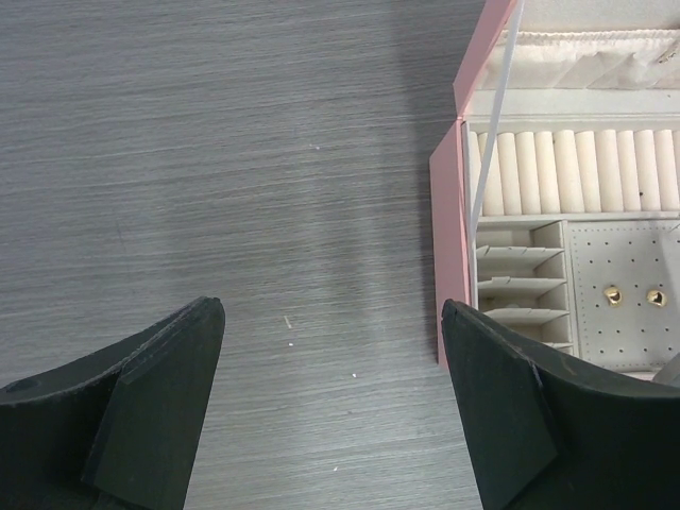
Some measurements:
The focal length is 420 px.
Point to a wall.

Not found.

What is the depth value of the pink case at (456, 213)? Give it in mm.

274

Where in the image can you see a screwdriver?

Screwdriver not visible.

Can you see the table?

Yes.

